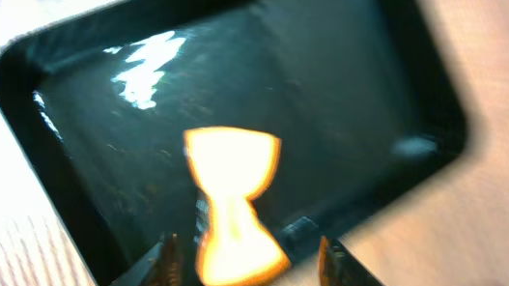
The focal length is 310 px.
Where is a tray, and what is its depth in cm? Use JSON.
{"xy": [286, 51], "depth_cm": 24.0}
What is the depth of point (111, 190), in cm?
20.5
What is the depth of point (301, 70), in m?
0.24
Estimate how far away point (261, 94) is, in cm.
23.4
